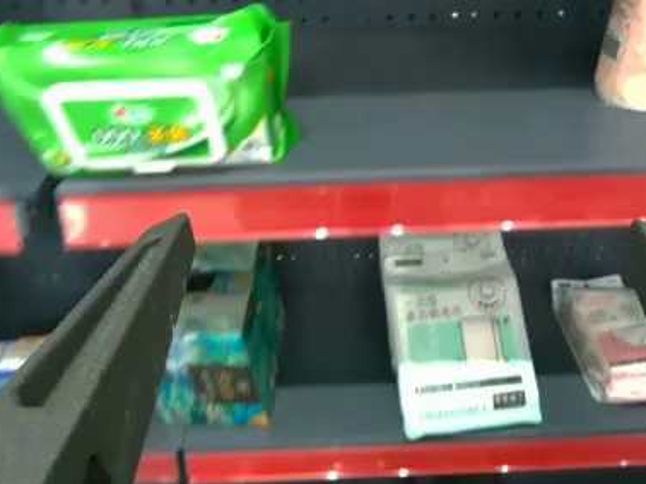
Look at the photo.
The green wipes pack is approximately 0.116 m in width.
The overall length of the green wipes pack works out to 0.211 m.
